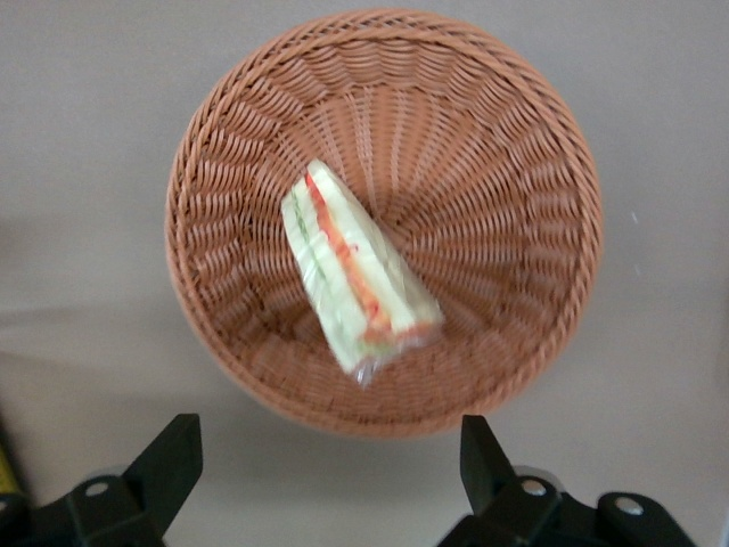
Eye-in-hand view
the depth at the basket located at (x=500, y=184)?
Answer: The camera is 32.1cm from the basket.
In the left-right direction, how far is the basket from the fingers?
Answer: Maybe 11.0cm to the right.
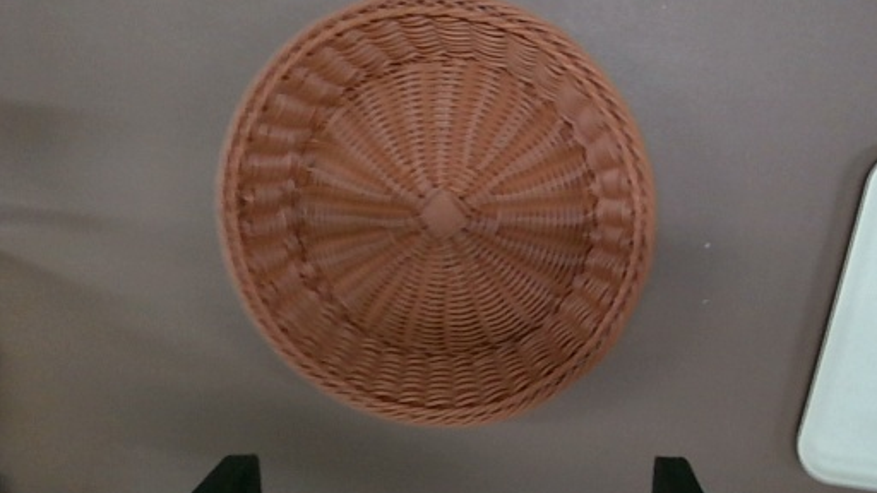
the depth at the reddish-brown wicker basket located at (x=441, y=209)?
Answer: The camera is 48.0cm from the reddish-brown wicker basket located at (x=441, y=209).
In the left-right direction, how far is the reddish-brown wicker basket located at (x=441, y=209) from the fingers?
Answer: Maybe 3.7cm to the left.
